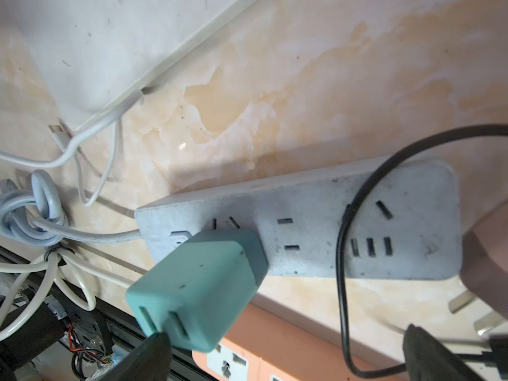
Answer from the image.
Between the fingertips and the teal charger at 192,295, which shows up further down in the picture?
The fingertips.
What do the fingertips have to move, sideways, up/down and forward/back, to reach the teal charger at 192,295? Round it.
3 centimeters to the left, 3 centimeters up, 0 centimeters forward.
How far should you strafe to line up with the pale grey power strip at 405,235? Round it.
4 centimeters to the right.
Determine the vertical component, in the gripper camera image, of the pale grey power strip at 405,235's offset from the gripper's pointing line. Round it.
4 centimeters up.
